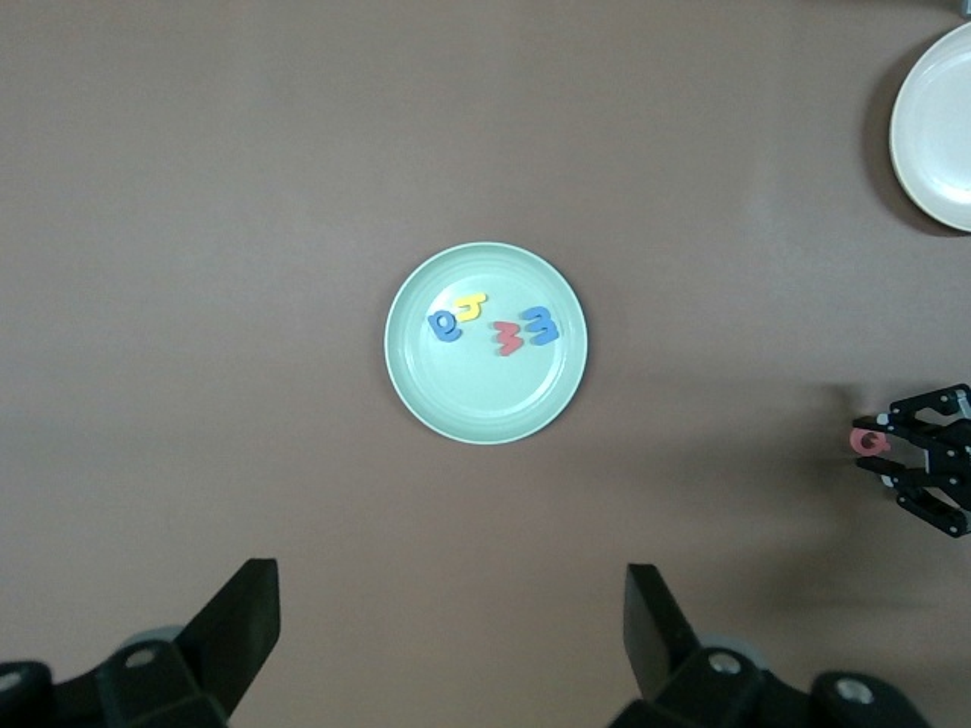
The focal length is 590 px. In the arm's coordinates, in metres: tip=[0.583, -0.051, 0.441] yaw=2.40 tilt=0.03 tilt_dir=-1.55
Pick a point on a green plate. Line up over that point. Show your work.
Green plate: pixel (483, 382)
Spot straight below the gripper: (489, 402)
Gap right in the picture ≈ -0.006 m
Gap up in the picture ≈ 0.020 m
Picture right, in the arm's axes = (cos(yaw), sin(yaw)) = (cos(2.40), sin(2.40)) = (-0.737, 0.675)
Picture up, in the arm's axes = (-sin(yaw), cos(yaw)) = (-0.675, -0.737)
Move = gap right × picture right + gap up × picture up = -0.006 × (-0.737, 0.675) + 0.020 × (-0.675, -0.737) = (-0.009, -0.019) m
Goal = tip + move = (0.583, -0.051) + (-0.009, -0.019) = (0.574, -0.070) m
Distance to move = √((-0.009)² + (-0.019)²) = 0.021 m
Lined up before the move (within 0.02 m)? 0.021 ≥ 0.02, so no
